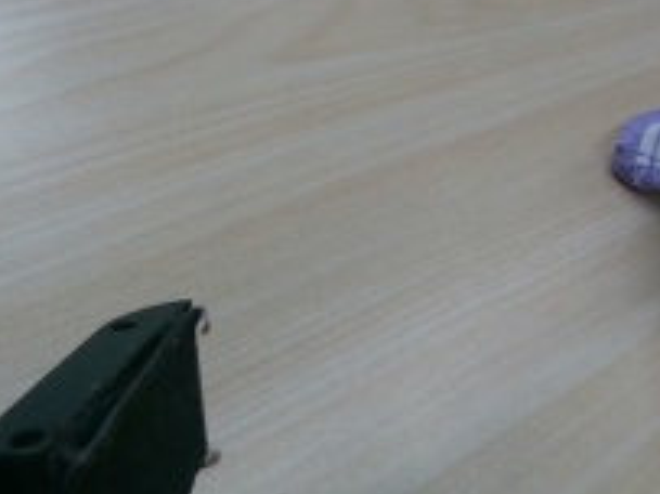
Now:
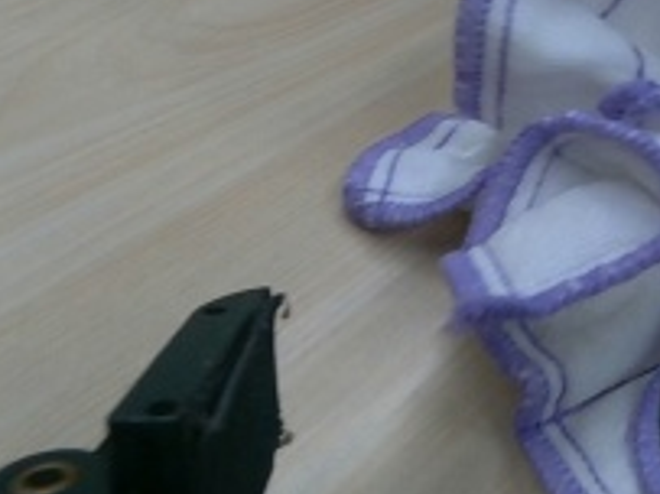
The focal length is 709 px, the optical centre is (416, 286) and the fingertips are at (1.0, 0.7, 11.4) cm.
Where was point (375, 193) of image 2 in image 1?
[645, 157]
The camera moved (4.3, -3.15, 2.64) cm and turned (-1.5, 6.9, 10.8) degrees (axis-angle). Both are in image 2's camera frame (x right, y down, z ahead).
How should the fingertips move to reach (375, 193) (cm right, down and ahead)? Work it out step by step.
Same point in image 1: (645, 157)
Lens distortion: small
Without the rotation = (645, 157) rotated by (1.5, -6.9, -10.8) degrees = (526, 110)
Shift in x = 526 − 375 = 151 px
Pixels from centre = 526 − 416 = 110 px
Depth = (focal length × move right − pixels from centre × move ahead) ÷ shift = (709 × 4.3 − 110 × 2.64) ÷ 151 = (3048.7 − 290.4) ÷ 151 = 2758.3 ÷ 151 = 18.3 cm
Right of the camera = (x − centre x) × depth ÷ focal length = (375 − 416) × 18.3 ÷ 709 = -1.1 cm
Down from the camera = (y − centre y) × depth ÷ focal length = (193 − 286) × 18.3 ÷ 709 = -2.4 cm
Offset = (right, down, depth) − fingertips = (-1.1, -2.4, 18.3) − (1.0, 0.7, 11.4) = (-2.1, -3.1, 6.9) cm
Between the fingers? no
